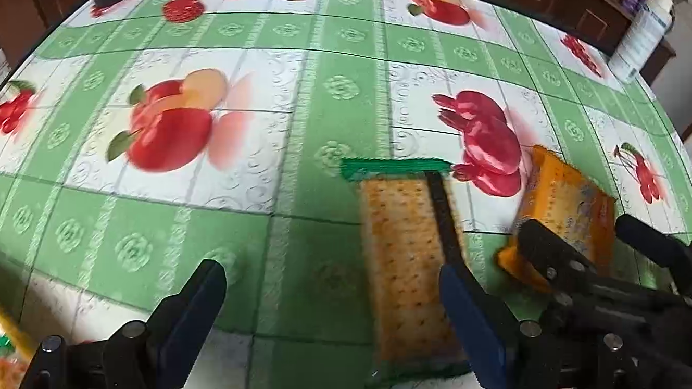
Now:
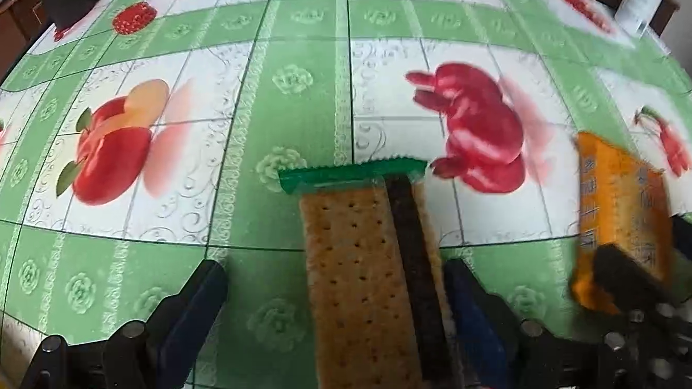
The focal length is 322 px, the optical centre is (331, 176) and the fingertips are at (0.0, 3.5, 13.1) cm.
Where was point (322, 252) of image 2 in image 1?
[379, 222]
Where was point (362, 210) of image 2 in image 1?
[408, 194]
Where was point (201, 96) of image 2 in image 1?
[260, 90]
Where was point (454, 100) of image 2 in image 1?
[470, 121]
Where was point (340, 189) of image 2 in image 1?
[391, 177]
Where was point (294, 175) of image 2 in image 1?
[352, 163]
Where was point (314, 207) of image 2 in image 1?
[372, 188]
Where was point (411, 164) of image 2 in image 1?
[442, 165]
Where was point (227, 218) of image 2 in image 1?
[291, 193]
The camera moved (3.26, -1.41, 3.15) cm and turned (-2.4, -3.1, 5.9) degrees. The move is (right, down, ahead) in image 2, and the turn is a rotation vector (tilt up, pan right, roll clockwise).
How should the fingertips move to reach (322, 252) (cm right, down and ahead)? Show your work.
In image 1: (379, 222)
Lens distortion: small
With the camera's turn undone = (379, 222) rotated by (2.4, 3.1, -5.9) degrees = (400, 203)
Disparity in x = 400 − 322 = 78 px
Pixels from centre = 400 − 331 = 69 px
Depth = (focal length × move right − pixels from centre × move ahead) ÷ disparity = (322 × 3.26 − 69 × 3.15) ÷ 78 = (1049.72 − 217.35) ÷ 78 = 832.37 ÷ 78 = 10.7 cm
Right of the camera = (x − centre x) × depth ÷ focal length = (322 − 331) × 10.7 ÷ 322 = -0.3 cm
Down from the camera = (y − centre y) × depth ÷ focal length = (252 − 176) × 10.7 ÷ 322 = 2.5 cm
Offset = (right, down, depth) − fingertips = (-0.3, 2.5, 10.7) − (0.0, 3.5, 13.1) = (-0.3, -1.0, -2.4) cm
Is that point where the fingertips would close? maybe
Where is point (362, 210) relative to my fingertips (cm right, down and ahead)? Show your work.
In image 1: (408, 194)
Lens distortion: small
With the camera's turn undone = (408, 194) rotated by (2.4, 3.1, -5.9) degrees = (427, 172)
Disparity in x = 427 − 362 = 65 px
Pixels from centre = 427 − 331 = 96 px
Depth = (focal length × move right − pixels from centre × move ahead) ÷ disparity = (322 × 3.26 − 96 × 3.15) ÷ 65 = (1049.72 − 302.4) ÷ 65 = 747.32 ÷ 65 = 11.5 cm
Right of the camera = (x − centre x) × depth ÷ focal length = (362 − 331) × 11.5 ÷ 322 = 1.1 cm
Down from the camera = (y − centre y) × depth ÷ focal length = (210 − 176) × 11.5 ÷ 322 = 1.2 cm
Offset = (right, down, depth) − fingertips = (1.1, 1.2, 11.5) − (0.0, 3.5, 13.1) = (1.1, -2.3, -1.6) cm
Is that point where the fingertips would close? no
